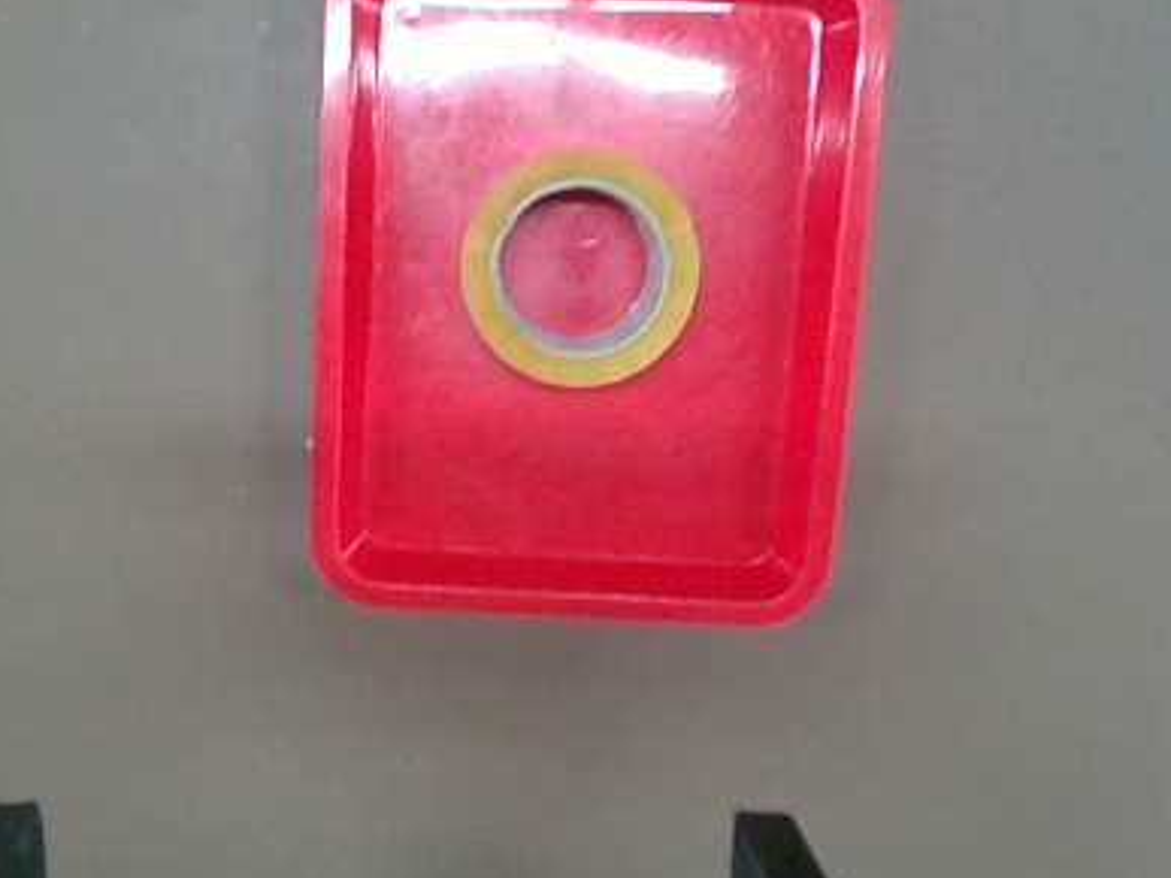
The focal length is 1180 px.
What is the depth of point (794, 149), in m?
0.578
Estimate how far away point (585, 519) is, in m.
0.616
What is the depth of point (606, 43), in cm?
57.1
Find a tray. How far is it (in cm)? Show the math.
Location: (600, 143)
Endpoints: (320, 260), (858, 286)
Size in the image = √((858 − 320)² + (286 − 260)²) = 539 px
Physical size ≈ 26.1 cm
Distance = focal length × physical size ÷ size in the image = 1180 × 26.1 ÷ 539 = 57.1 cm
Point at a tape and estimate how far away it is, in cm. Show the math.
Location: (594, 361)
Endpoints: (461, 267), (700, 267)
Size in the image = 700 − 461 = 239 px
Physical size ≈ 11.8 cm
Distance = focal length × physical size ÷ size in the image = 1180 × 11.8 ÷ 239 = 58.3 cm
